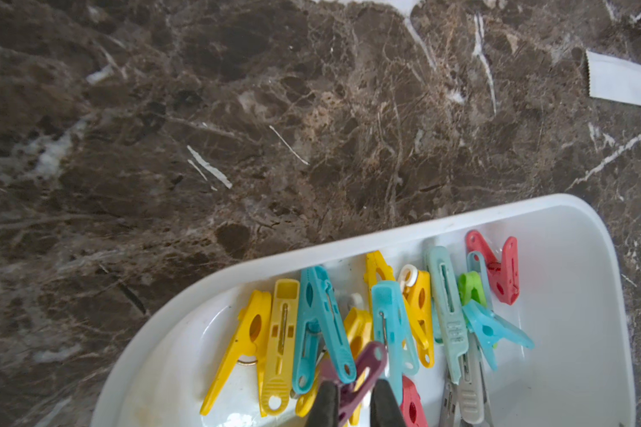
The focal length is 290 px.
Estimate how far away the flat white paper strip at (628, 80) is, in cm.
29.7
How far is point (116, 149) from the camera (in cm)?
12.8
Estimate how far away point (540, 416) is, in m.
0.200
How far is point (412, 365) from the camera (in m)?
0.164
